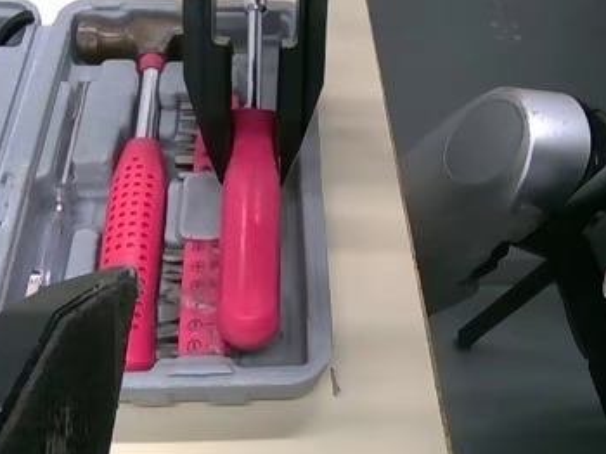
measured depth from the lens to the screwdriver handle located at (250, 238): 9 inches
